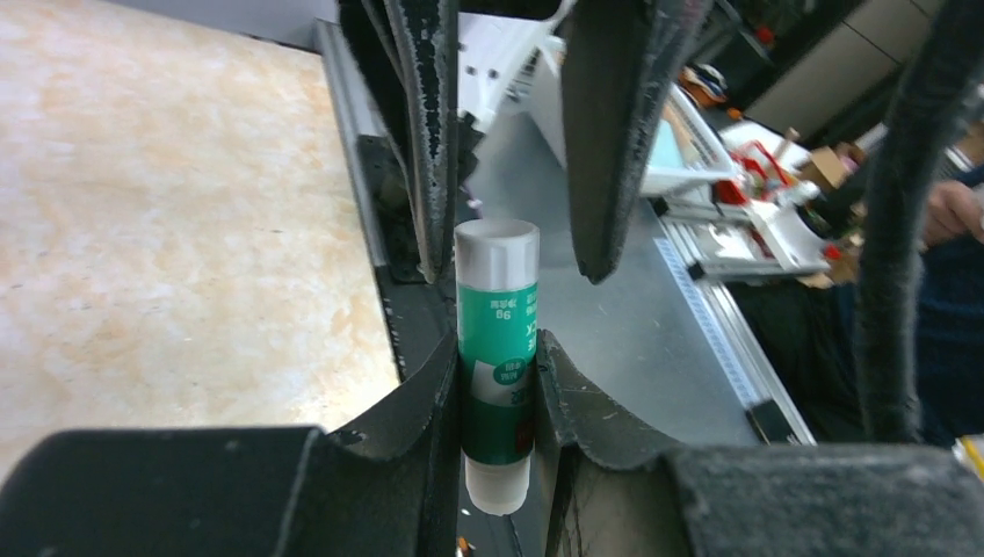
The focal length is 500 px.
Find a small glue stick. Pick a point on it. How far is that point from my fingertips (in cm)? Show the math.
Where the fingertips would meet: at (500, 344), depth ≈ 14.9 cm
Small glue stick: at (497, 243), depth ≈ 10.8 cm
Forward = object depth - fingertip depth = 10.8 - 14.9 = -4.1 cm
Right of the fingertips ≈ -0.1 cm
Down from the fingertips ≈ -2.7 cm
Distance = √(forward² + right² + down²) = √((-4.1)² + (-0.1)² + (-2.7)²) = 4.9 cm
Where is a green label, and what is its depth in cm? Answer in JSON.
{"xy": [497, 313], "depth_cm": 11.3}
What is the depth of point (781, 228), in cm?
96.4
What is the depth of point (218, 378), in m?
0.375
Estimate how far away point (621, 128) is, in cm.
10.0
